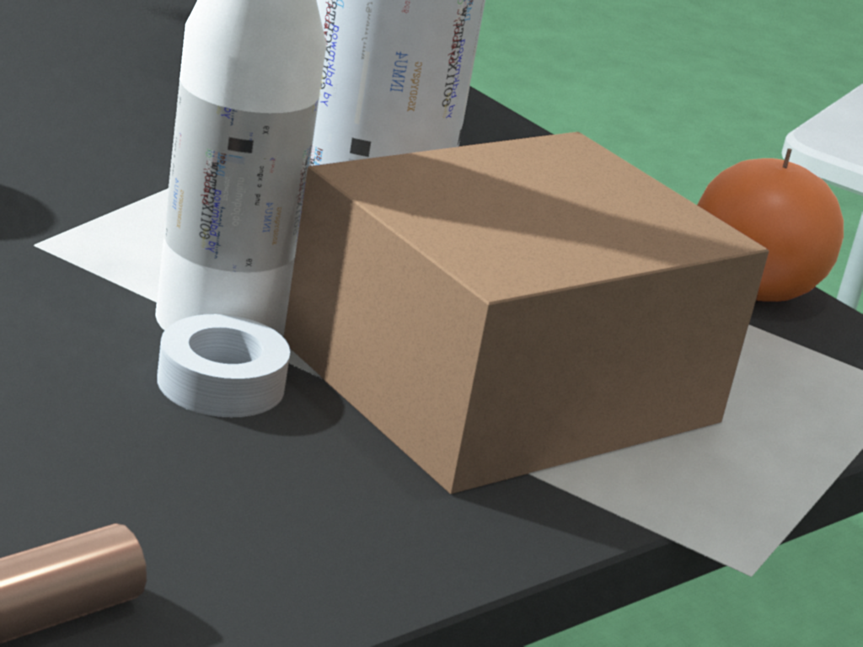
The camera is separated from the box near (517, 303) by 70.4 centimetres.
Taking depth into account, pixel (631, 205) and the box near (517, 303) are 11.9 centimetres apart.
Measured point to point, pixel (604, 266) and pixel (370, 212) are 9.9 centimetres apart.
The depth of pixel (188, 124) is 76.9 centimetres.
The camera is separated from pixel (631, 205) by 80.1 centimetres.
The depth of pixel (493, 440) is 73.4 centimetres.
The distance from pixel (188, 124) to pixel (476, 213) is 12.8 centimetres.
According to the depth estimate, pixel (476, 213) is 76.6 centimetres from the camera.
